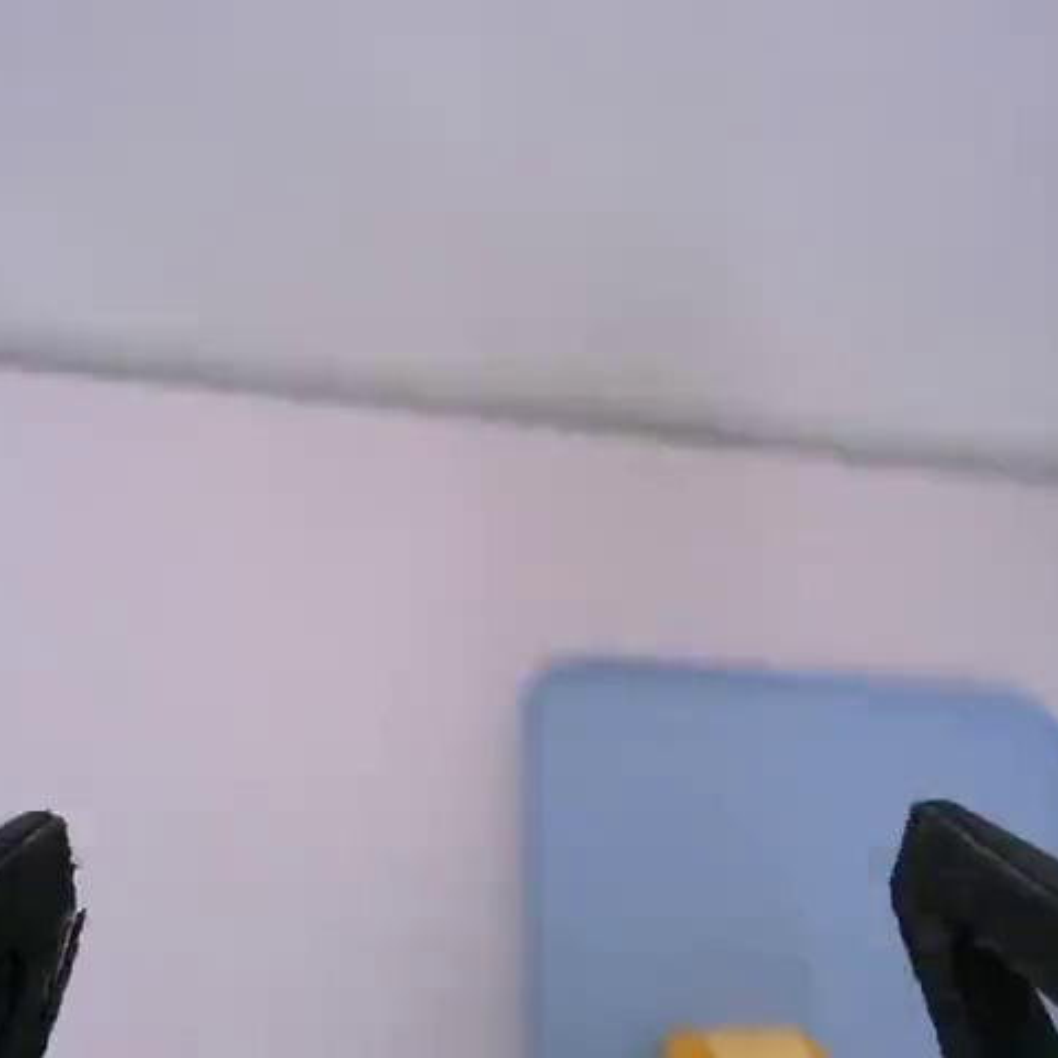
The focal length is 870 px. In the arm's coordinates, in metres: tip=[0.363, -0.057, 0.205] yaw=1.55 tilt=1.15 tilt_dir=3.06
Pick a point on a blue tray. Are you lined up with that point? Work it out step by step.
Blue tray: pixel (657, 805)
Where the gripper would land if lowered vertically: below the picture
Gap right in the picture ≈ 0.105 m
Gap up in the picture ≈ 0.112 m
Picture right, in the arm's axes = (cos(yaw), sin(yaw)) = (cos(1.55), sin(1.55)) = (0.021, 1.000)
Picture up, in the arm's axes = (-sin(yaw), cos(yaw)) = (-1.000, 0.021)
Move = gap right × picture right + gap up × picture up = 0.105 × (0.021, 1.000) + 0.112 × (-1.000, 0.021) = (-0.110, 0.107) m
New position = tip + move = (0.363, -0.057) + (-0.110, 0.107) = (0.253, 0.050) m
Length of the move = √((-0.110)² + 0.107²) = 0.153 m
Lined up (within 0.02 m)? 0.153 ≥ 0.02, so no
